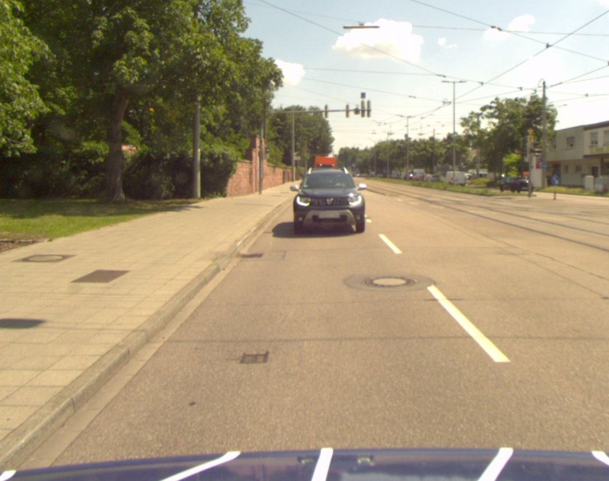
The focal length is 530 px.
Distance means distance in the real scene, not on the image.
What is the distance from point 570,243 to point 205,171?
17.8m

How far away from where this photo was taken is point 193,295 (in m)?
7.19

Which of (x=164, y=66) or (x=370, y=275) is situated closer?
(x=370, y=275)

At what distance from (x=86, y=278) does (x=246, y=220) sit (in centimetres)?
915

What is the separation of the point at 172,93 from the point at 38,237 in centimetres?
683

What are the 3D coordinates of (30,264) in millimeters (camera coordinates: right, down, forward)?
(-4606, 374, 9254)

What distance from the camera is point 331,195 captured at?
13130 millimetres

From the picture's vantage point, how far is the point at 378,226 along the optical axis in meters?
16.0

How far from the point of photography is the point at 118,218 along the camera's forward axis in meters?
16.5

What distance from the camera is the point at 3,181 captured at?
82.1 ft

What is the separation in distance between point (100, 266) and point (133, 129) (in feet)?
64.3

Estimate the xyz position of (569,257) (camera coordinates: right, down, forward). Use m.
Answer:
(5.27, 0.33, 10.35)

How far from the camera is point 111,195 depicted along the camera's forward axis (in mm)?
20971

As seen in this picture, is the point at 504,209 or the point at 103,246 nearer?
the point at 103,246

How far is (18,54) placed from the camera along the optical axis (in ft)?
27.6

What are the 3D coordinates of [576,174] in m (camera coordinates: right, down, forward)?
(33.28, -8.07, 62.79)

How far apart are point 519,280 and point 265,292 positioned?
3924 mm

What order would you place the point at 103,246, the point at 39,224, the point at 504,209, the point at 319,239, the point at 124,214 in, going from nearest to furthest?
the point at 103,246
the point at 319,239
the point at 39,224
the point at 124,214
the point at 504,209

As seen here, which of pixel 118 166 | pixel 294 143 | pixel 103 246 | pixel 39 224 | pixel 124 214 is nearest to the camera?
pixel 103 246

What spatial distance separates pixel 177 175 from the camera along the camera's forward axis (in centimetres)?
2551

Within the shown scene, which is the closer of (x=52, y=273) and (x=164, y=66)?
(x=52, y=273)

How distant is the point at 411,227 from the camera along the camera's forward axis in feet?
52.3

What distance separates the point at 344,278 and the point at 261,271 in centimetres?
153
